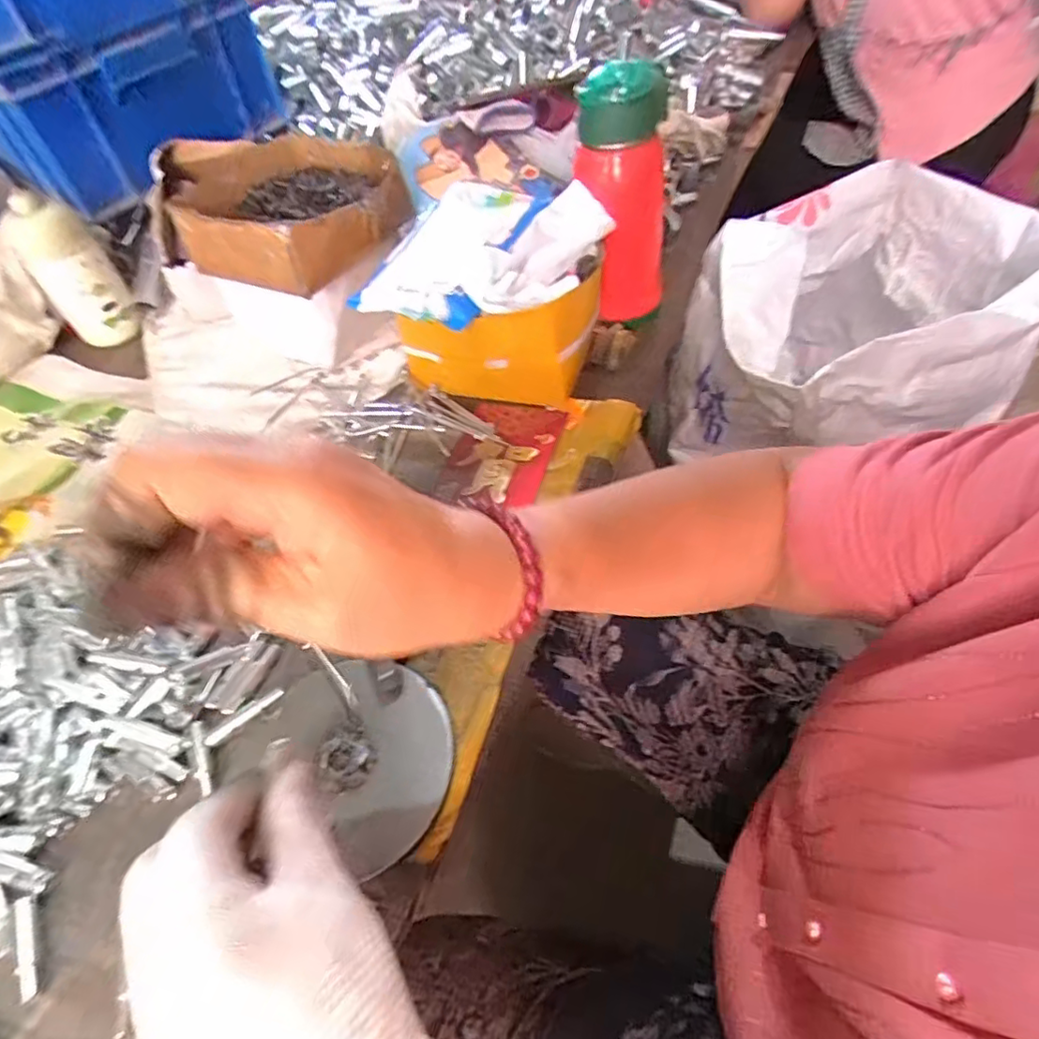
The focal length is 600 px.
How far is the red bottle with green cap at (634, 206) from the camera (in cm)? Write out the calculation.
Endpoints: (622, 60), (615, 323)
Actual span ≈ 23.3 cm
Span in pixels = √((622 - 615)² + (323 - 60)²) = 263 px
Distance = focal length · actual span / span in pixels = 600 · 23.3 / 263 = 53.2 cm
